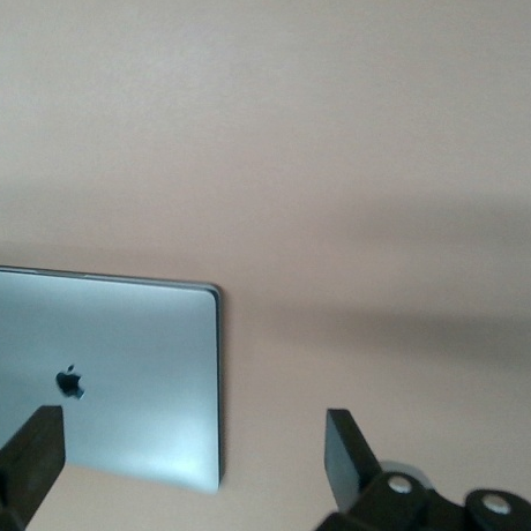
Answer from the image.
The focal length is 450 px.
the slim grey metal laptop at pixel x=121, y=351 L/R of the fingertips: Left.
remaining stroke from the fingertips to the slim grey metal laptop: 0.251 m.
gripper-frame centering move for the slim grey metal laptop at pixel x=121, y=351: Left by 0.086 m / down by 0.059 m.
